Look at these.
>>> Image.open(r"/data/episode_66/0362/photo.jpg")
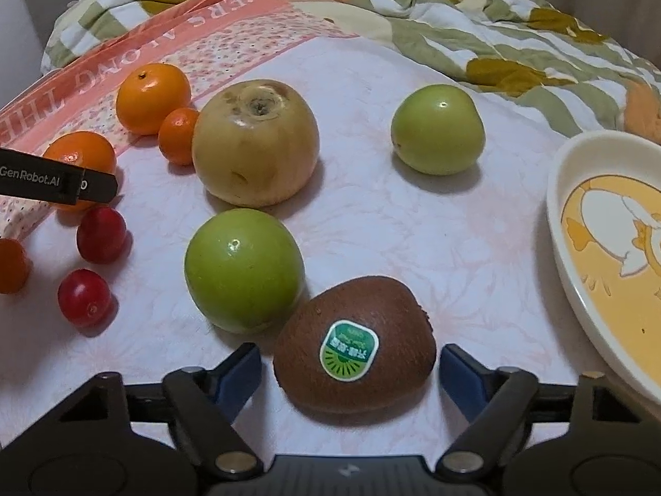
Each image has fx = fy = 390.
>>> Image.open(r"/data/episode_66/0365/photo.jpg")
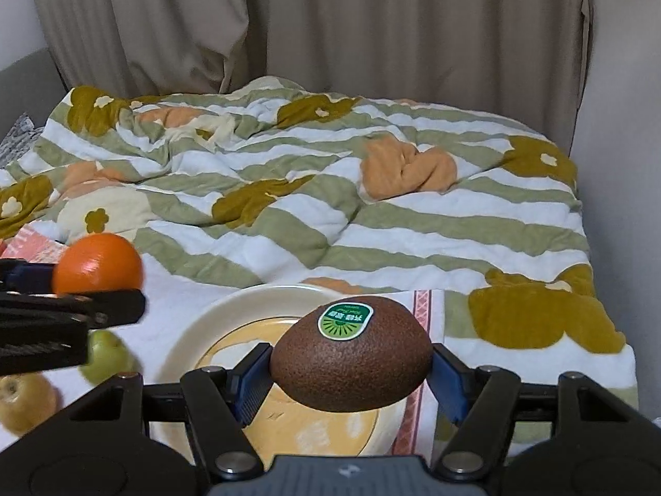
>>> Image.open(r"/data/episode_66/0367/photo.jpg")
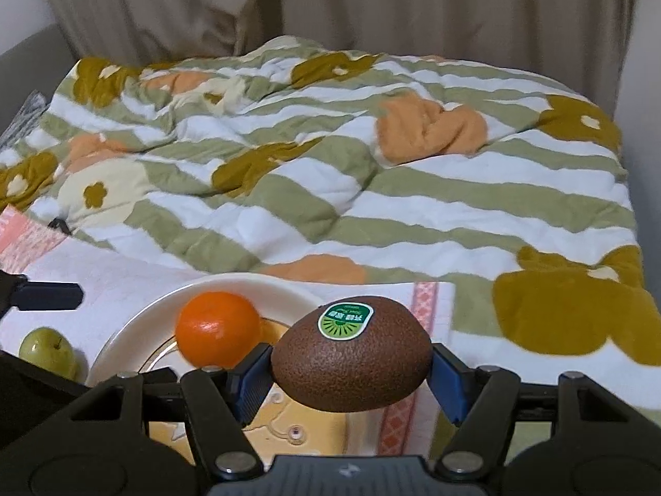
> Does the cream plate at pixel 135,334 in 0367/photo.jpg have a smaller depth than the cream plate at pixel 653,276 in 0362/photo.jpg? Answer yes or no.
No.
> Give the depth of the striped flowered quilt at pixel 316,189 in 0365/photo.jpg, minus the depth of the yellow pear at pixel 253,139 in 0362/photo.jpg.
23 inches.
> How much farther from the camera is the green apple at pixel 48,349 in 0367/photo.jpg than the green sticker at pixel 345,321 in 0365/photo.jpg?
4 inches.
